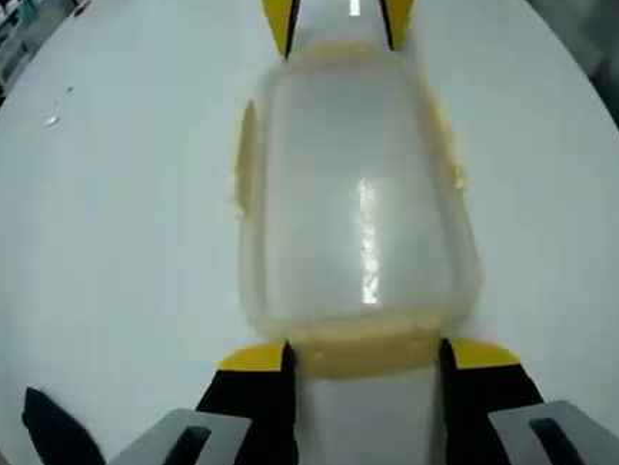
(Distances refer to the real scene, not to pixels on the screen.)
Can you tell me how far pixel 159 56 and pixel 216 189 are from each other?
8.08 inches

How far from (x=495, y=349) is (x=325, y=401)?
0.252 ft

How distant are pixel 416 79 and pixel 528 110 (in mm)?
82

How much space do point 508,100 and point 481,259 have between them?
0.388ft

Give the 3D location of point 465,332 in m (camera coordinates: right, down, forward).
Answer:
(0.068, 0.047, 0.120)

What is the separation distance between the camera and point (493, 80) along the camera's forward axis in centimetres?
16.7

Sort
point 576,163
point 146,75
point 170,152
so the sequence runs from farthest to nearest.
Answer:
point 146,75 > point 170,152 > point 576,163

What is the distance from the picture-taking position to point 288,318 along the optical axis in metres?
0.138

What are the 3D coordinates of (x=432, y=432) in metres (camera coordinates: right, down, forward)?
(0.049, 0.092, 0.107)

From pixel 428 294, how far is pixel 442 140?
8.8cm

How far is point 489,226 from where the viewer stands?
5.28 inches

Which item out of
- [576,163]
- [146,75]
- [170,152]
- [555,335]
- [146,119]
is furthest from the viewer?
[146,75]

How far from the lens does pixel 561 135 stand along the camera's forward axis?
142 mm

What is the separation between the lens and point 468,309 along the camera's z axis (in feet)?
0.404

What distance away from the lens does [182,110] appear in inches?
8.13

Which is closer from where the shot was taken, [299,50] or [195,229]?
[195,229]

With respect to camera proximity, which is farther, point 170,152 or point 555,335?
point 170,152

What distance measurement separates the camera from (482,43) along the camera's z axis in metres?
0.183

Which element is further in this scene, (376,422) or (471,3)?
(471,3)

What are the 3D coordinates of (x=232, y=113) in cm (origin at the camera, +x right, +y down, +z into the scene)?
(-5.6, -7.9, 19.3)

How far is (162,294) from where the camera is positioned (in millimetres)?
155

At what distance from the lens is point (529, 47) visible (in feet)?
0.575

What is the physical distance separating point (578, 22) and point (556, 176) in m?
0.255
